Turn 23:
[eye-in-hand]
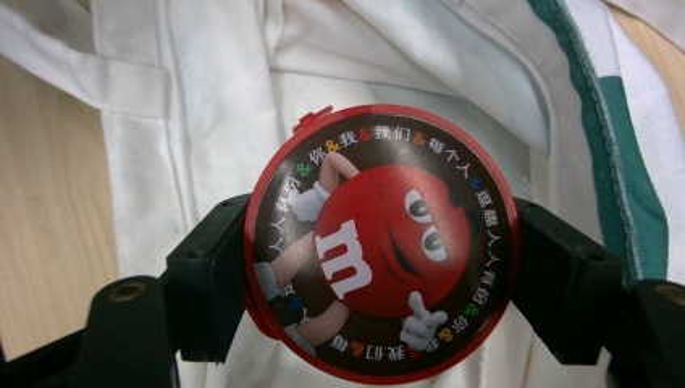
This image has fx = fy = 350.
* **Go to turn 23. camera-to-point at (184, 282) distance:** 6.4 centimetres.
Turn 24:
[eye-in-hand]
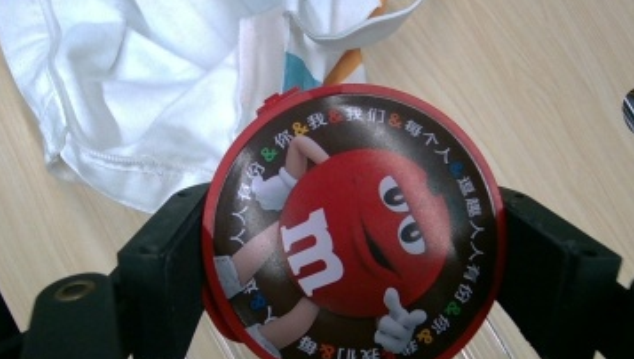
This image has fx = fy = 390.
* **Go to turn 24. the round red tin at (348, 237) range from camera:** 8.0 centimetres.
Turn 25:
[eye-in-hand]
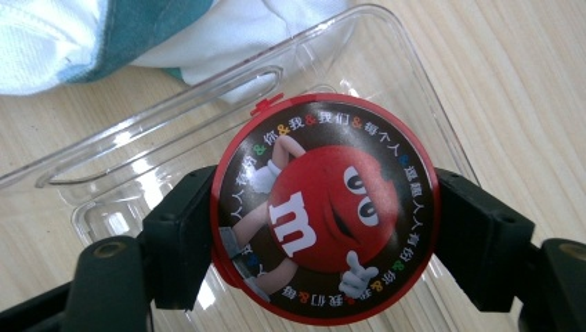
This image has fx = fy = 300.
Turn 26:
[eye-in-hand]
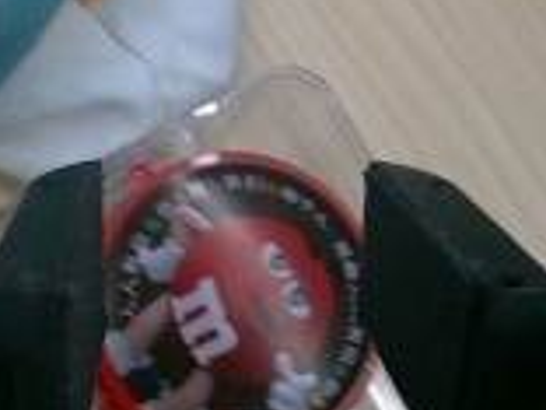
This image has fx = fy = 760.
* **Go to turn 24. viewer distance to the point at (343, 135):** 8.1 centimetres.
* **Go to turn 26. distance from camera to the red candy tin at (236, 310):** 15.4 centimetres.
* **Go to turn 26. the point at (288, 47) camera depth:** 26.7 centimetres.
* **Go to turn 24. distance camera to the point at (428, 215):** 8.2 centimetres.
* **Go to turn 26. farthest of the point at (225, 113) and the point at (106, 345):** The point at (225, 113).
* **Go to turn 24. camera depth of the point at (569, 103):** 33.2 centimetres.
